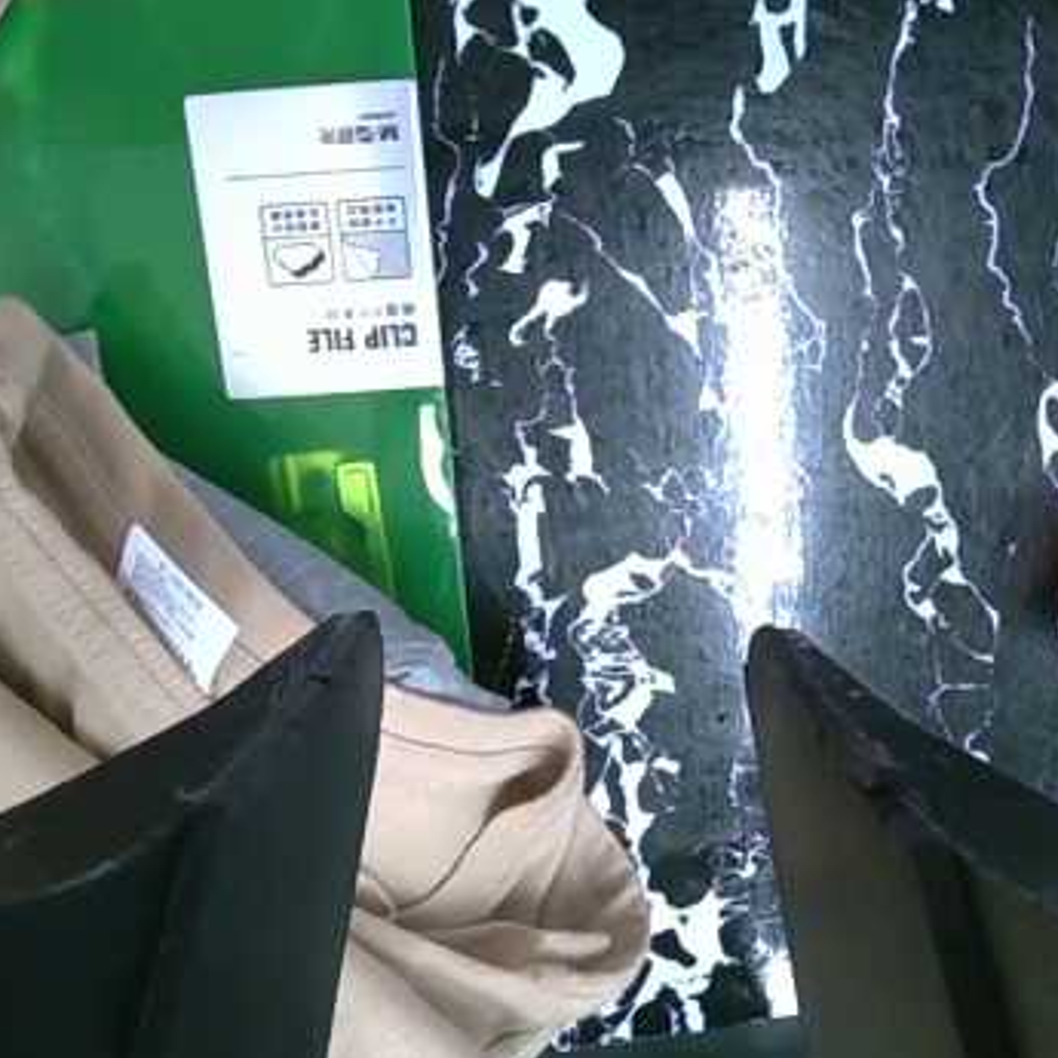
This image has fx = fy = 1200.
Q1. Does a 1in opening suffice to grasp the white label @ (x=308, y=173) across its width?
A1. no

